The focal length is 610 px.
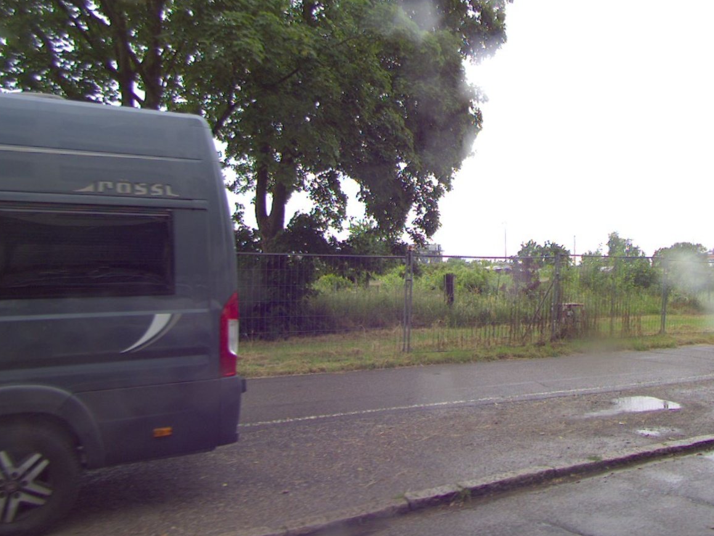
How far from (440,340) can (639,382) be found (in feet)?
15.3

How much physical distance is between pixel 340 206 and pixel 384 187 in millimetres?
5787

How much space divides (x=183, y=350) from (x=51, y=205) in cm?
119

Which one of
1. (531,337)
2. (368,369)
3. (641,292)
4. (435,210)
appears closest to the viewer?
(368,369)

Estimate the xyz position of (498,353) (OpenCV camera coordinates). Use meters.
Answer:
(2.68, 1.54, 11.24)

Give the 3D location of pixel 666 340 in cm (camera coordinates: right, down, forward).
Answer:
(700, 158, 1294)

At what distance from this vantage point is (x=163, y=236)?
4.32 meters

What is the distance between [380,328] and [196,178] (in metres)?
13.5

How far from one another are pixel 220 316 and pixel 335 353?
268 inches

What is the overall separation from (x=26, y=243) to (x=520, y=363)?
7982mm

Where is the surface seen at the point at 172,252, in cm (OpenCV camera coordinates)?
(-123, -10, 434)

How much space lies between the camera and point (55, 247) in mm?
4117

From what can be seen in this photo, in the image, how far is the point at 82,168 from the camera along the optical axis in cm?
418

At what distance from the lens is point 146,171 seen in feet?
14.1

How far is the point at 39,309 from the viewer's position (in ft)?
13.2

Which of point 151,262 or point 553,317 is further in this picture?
point 553,317

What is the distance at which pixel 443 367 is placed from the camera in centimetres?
999

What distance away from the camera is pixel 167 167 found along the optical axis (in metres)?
4.34

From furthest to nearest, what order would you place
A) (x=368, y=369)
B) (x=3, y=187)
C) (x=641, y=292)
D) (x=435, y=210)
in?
1. (x=641, y=292)
2. (x=435, y=210)
3. (x=368, y=369)
4. (x=3, y=187)

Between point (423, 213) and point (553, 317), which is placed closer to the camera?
point (553, 317)

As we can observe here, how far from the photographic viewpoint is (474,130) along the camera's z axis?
2009 centimetres

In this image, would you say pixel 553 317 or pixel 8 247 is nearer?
pixel 8 247

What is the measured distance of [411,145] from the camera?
1416 cm
